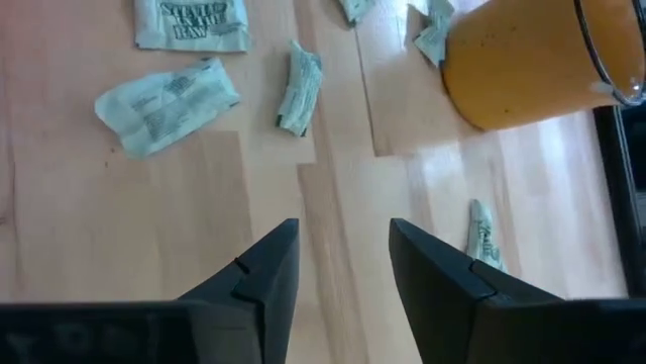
Query: Need to align with the mug @ 524,60: what's my horizontal and vertical correction in millimeters?
Result: right 117 and up 53
Query: The mug @ 524,60: still ahead of the fingertips after they advance 60 millimetres in the direction they face? Write 1 for yes and 0 for no.
Result: 1
